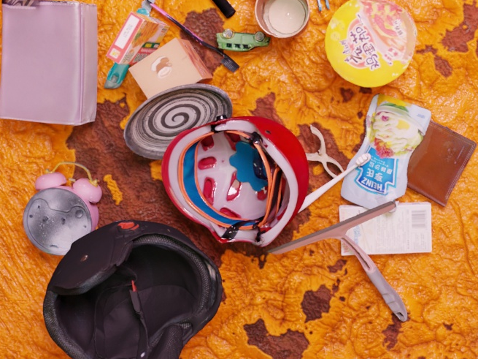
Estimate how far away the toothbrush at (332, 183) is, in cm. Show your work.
Opposite edges: (301, 206), (370, 154)
Actual span parallel to the image plane ≈ 14.5 cm
Apparent span = √((370 − 301)² + (206 − 154)²) = 86 px
Focal length ≈ 670 px
Depth = focal length × actual span ÷ apparent span = 670 × 14.5 ÷ 86 = 113.0 cm
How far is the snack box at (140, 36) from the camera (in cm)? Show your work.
Opposite edges: (151, 17), (123, 64)
Actual span parallel to the image plane ≈ 8.6 cm
Apparent span = √((151 − 123)² + (64 − 17)²) = 55 px
Depth = focal length × actual span ÷ apparent span = 670 × 8.6 ÷ 55 = 104.8 cm
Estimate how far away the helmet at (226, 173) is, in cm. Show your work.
Opposite edges: (162, 180), (309, 179)
Actual span parallel to the image plane ≈ 23.9 cm
Apparent span = √((309 − 162)² + (180 − 179)²) = 147 px
Depth = focal length × actual span ÷ apparent span = 670 × 23.9 ÷ 147 = 108.9 cm
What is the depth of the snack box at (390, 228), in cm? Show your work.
Opposite edges: (339, 220), (431, 215)
Actual span parallel to the image plane ≈ 15.8 cm
Apparent span = √((431 − 339)² + (220 − 215)²) = 92 px
Depth = focal length × actual span ÷ apparent span = 670 × 15.8 ÷ 92 = 115.1 cm
